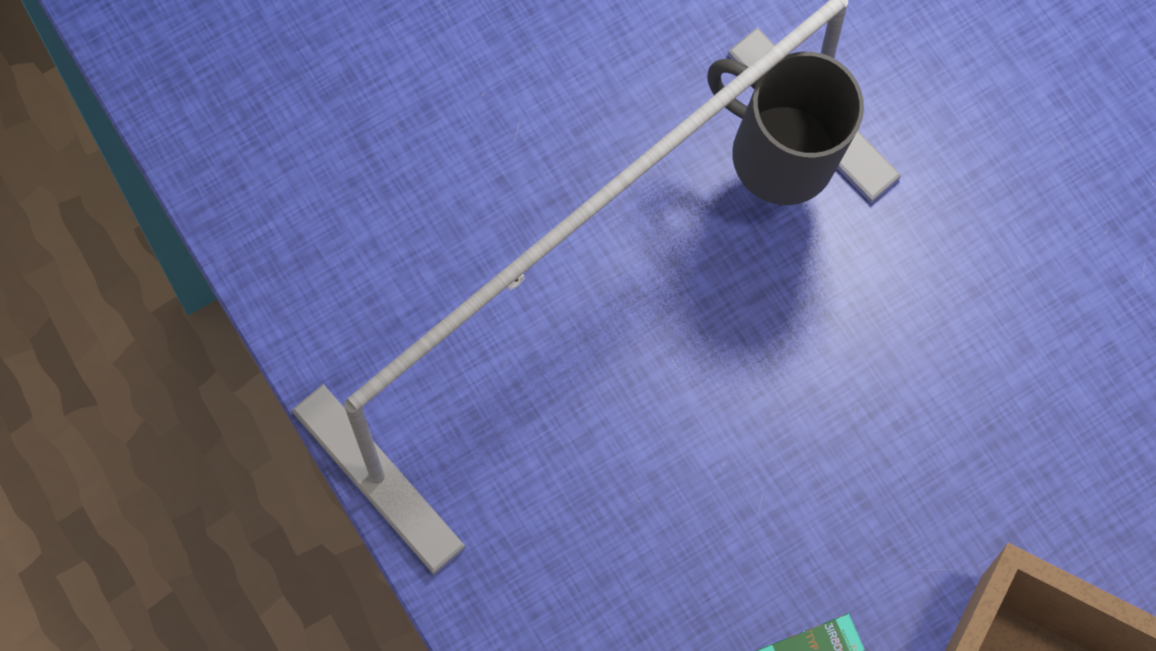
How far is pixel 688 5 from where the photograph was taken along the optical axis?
1.89 metres

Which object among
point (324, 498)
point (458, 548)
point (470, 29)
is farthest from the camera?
point (324, 498)

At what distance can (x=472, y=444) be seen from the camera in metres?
1.79

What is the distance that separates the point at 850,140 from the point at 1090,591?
341 mm

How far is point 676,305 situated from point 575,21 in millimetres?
241

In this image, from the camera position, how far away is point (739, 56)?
186.6 centimetres

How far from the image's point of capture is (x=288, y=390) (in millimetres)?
1803

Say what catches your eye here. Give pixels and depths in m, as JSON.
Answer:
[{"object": "mug", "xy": [798, 119], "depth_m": 1.769}]

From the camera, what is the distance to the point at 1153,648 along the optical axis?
165.2 centimetres

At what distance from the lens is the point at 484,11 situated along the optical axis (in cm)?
189.0

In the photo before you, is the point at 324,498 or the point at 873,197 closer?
the point at 873,197

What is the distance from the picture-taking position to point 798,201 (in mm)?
1750

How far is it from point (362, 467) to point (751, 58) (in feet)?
1.41

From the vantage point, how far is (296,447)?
2.69m

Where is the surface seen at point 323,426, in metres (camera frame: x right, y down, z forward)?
(-0.185, 0.073, 1.782)

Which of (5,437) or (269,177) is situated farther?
(5,437)

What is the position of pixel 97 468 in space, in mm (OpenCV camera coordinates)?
(-525, 156, 2679)

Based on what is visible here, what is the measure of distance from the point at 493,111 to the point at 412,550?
1.129 ft
